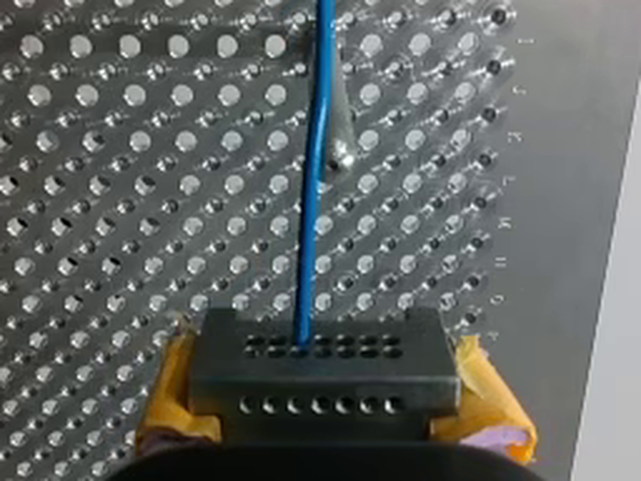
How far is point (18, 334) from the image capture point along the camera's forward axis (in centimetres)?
36.8

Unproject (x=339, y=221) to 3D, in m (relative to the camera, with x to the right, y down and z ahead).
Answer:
(0.009, -0.009, 0.345)

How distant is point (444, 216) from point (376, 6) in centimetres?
9.8

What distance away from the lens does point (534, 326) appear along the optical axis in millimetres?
368

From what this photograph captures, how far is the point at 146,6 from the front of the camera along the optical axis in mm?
307

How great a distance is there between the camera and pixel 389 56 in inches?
12.43

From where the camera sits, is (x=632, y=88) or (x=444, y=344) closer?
(x=444, y=344)

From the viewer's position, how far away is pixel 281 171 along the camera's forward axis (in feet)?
1.101

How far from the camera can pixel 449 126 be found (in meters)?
0.328

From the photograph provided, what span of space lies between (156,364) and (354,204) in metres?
0.130

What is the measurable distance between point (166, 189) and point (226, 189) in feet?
0.088

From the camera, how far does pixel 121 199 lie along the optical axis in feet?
1.116

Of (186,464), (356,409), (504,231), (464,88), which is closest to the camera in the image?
(186,464)

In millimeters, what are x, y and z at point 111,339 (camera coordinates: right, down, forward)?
(-103, 49, 370)

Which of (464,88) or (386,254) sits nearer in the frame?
(464,88)

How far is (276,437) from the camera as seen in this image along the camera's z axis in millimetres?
117

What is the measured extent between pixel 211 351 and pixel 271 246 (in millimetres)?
229
